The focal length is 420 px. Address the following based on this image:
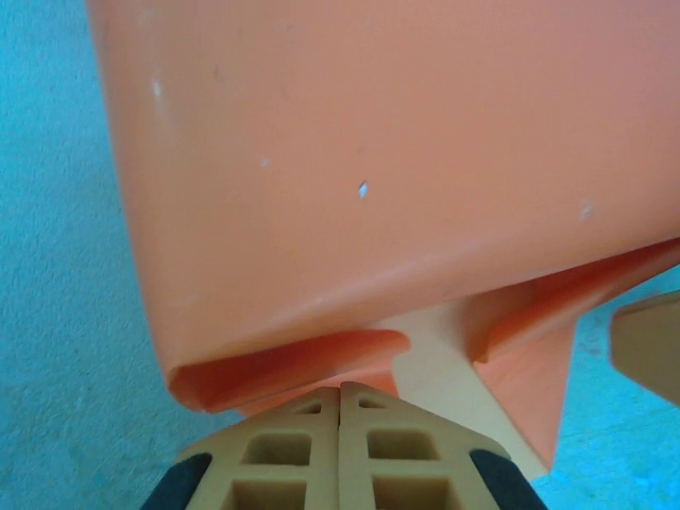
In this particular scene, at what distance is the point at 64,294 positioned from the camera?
0.384 ft

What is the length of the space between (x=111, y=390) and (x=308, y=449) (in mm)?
73

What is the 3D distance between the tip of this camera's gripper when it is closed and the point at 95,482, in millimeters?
73

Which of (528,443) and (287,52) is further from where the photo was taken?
(528,443)

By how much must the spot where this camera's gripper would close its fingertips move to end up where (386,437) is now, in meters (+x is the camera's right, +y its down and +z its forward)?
(0.008, -0.002, -0.022)

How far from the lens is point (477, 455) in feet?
0.202

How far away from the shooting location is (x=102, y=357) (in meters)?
0.116

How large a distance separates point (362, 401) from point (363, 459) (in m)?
0.021

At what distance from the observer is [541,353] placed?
0.517ft

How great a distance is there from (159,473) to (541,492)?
0.130 m

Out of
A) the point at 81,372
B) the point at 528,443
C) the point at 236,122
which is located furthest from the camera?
the point at 528,443

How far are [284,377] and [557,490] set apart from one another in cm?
12.6

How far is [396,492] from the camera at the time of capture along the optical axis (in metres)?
0.059

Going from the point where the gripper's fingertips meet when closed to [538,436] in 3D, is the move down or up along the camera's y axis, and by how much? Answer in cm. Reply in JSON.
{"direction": "down", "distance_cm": 3.3}

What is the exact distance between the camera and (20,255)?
0.116 m

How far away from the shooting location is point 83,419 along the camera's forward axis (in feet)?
0.367

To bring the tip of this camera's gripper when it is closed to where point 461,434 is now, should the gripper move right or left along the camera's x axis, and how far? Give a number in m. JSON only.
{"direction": "right", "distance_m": 0.020}

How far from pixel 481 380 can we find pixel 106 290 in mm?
127

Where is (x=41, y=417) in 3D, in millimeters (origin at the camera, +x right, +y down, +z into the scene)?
(-78, 44, 109)

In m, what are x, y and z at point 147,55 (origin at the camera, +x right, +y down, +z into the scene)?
(-0.031, -0.032, 0.067)

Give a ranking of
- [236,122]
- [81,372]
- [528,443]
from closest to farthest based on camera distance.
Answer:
1. [236,122]
2. [81,372]
3. [528,443]

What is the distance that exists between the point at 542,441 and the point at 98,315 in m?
0.156

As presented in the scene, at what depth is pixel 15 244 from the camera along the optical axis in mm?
116

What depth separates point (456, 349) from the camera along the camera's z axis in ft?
0.481

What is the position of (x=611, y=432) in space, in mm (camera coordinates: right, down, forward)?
(108, 71, 161)

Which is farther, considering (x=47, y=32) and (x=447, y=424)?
(x=47, y=32)

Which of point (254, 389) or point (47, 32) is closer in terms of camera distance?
point (254, 389)
